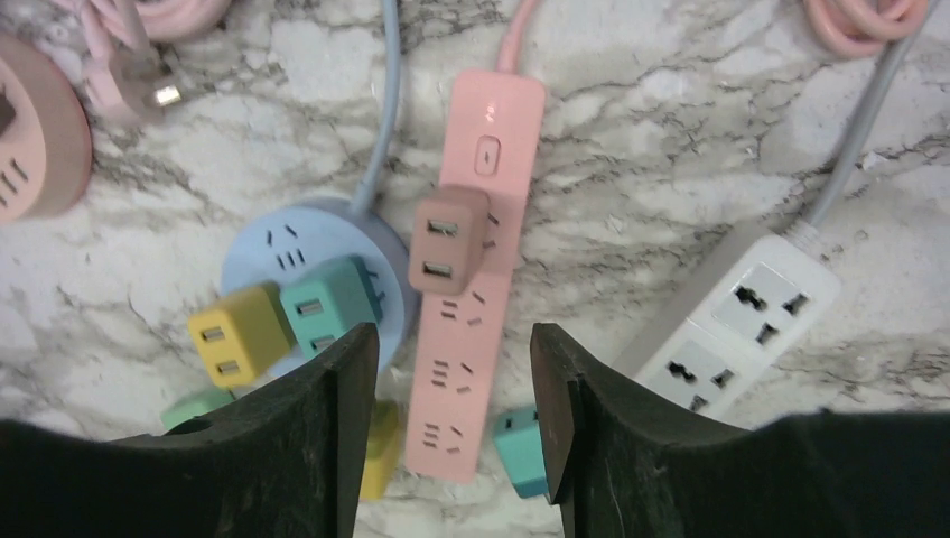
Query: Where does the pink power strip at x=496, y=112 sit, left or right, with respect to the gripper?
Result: right
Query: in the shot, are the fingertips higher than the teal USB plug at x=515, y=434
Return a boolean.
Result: true
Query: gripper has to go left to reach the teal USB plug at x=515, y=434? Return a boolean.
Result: false
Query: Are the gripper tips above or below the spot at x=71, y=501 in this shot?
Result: above
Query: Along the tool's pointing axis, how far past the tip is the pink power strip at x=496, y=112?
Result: 12.1 cm
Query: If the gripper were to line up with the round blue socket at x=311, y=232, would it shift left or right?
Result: left
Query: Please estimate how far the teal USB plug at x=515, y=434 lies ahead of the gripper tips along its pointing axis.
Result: 2.4 cm
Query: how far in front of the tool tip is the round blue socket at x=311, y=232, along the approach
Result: 9.8 cm
